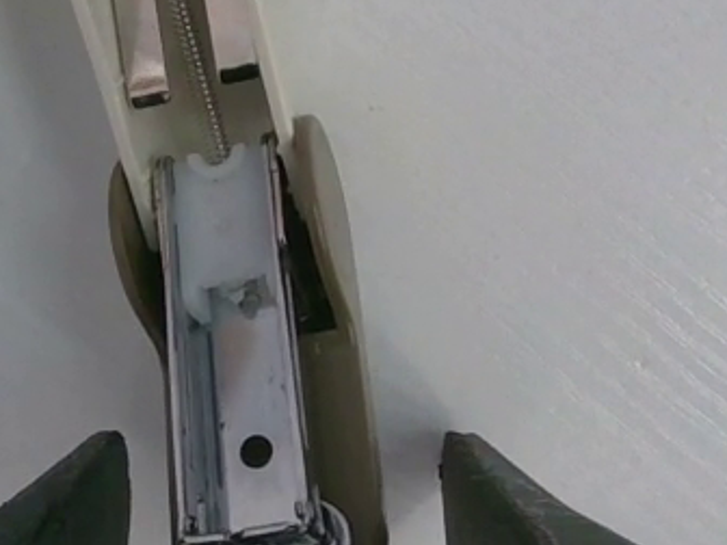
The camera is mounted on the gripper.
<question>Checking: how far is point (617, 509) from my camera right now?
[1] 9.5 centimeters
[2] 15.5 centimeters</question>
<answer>2</answer>
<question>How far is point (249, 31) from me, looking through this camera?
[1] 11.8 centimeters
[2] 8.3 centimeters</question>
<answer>1</answer>
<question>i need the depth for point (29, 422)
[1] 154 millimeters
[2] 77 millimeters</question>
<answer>1</answer>
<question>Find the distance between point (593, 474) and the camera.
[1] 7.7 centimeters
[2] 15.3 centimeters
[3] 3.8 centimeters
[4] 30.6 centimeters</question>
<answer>2</answer>
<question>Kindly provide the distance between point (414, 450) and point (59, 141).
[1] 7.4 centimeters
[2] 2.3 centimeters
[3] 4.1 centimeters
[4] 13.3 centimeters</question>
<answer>1</answer>
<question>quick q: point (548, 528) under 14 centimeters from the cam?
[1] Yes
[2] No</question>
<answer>1</answer>
